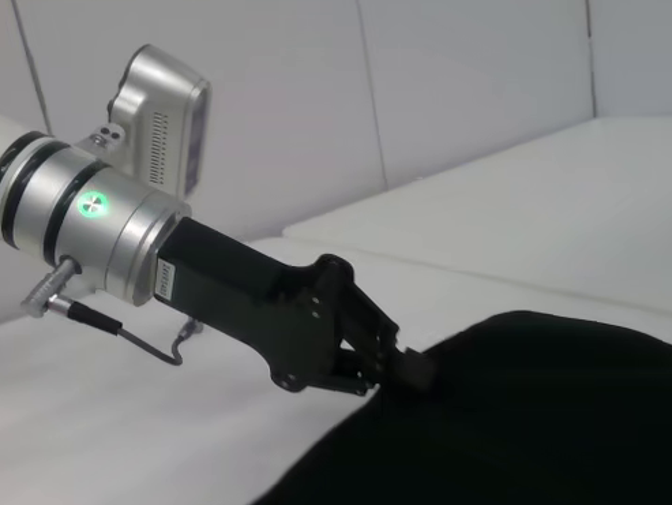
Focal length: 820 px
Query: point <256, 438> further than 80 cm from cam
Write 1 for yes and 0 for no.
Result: 0
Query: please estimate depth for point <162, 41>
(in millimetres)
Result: That's 826 mm.
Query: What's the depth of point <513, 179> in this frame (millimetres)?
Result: Somewhere near 969 mm.
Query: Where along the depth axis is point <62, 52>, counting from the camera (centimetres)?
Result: It's about 77.2 cm away.
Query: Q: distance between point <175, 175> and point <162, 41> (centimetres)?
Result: They're about 39.8 cm apart.
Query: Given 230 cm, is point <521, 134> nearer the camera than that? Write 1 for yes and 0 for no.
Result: 1
